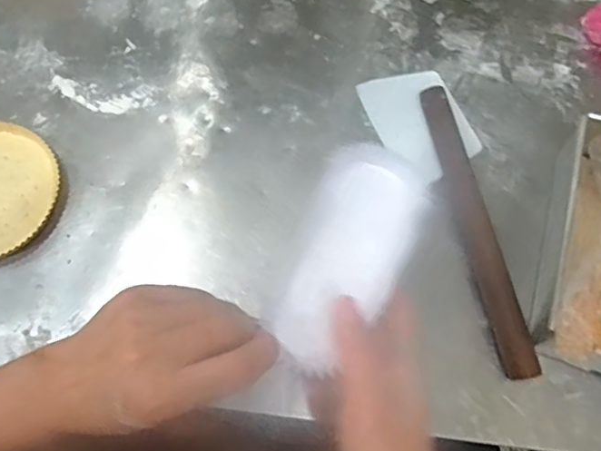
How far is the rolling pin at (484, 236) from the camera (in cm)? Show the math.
Edge pixels: (425, 88), (525, 378)
True size ≈ 29.3 cm
Size in pixels = √((525 - 425)² + (378 - 88)²) = 307 px
Focal length ≈ 530 px
Distance from the camera = focal length × true size / size in pixels = 530 × 29.3 / 307 = 50.6 cm
